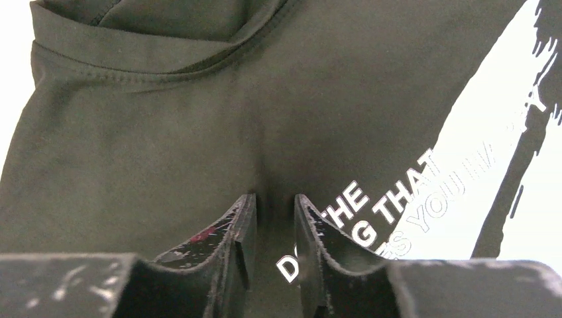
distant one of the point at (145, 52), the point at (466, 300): The point at (145, 52).
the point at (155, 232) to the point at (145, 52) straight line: 4 inches.
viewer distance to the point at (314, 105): 6 inches.
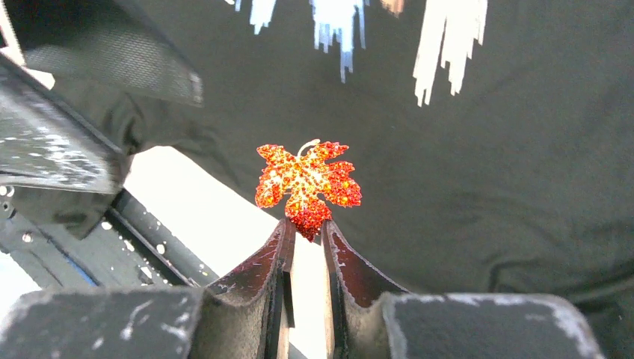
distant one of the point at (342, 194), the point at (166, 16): The point at (166, 16).
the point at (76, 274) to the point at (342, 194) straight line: 13 inches.
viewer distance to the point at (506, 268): 9 inches.
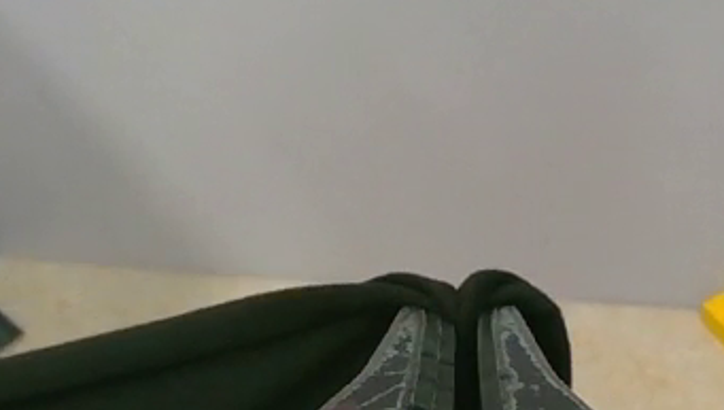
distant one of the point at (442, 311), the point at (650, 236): The point at (650, 236).
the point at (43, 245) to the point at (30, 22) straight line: 12 inches.
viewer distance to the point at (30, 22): 33 inches.
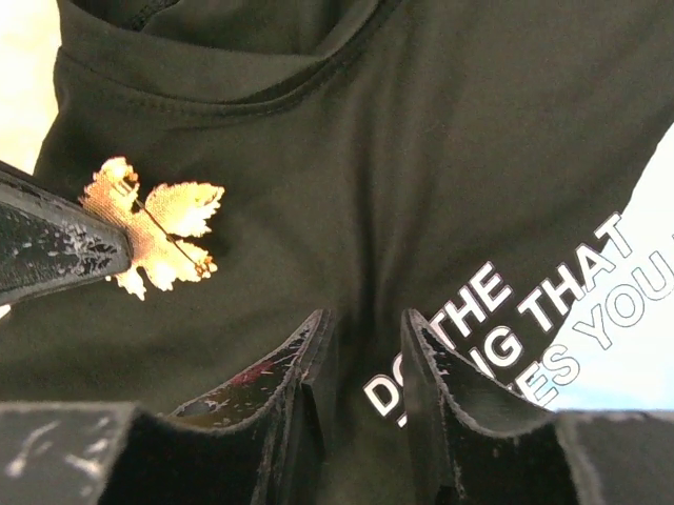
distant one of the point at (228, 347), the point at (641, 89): The point at (228, 347).
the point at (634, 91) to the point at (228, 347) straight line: 6 inches.
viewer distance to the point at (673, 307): 5 inches.
